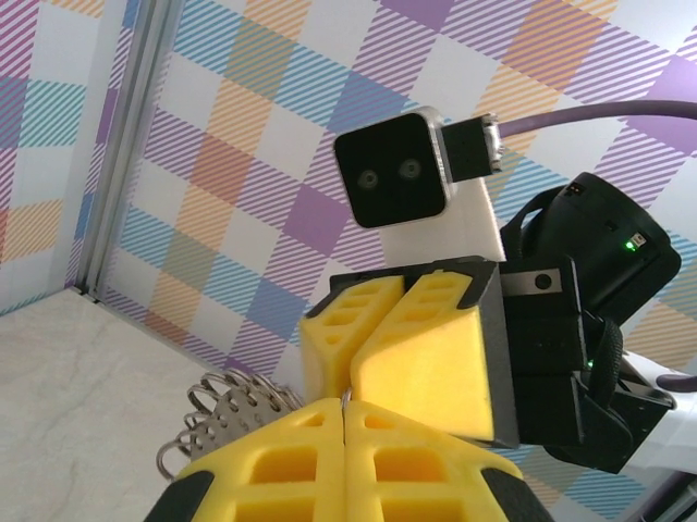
which farther point column 111, row 461 or point column 424, row 311 ... point column 111, row 461
deeper of point column 527, row 469 and point column 508, row 90 ... point column 527, row 469
depth at point column 539, row 65 ... 53.9 centimeters
